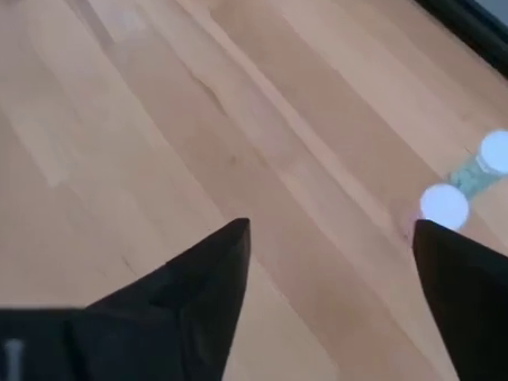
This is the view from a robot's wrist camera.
camera-to-greenish bottle at (491, 164) distance - 209 mm
the pink bottle at (443, 207) horizontal offset from tool tip - right: 69 mm
the greenish bottle at (491, 164) offset from gripper (L/R) - right: 100 mm
the pink bottle at (443, 207) distance to camera - 201 mm
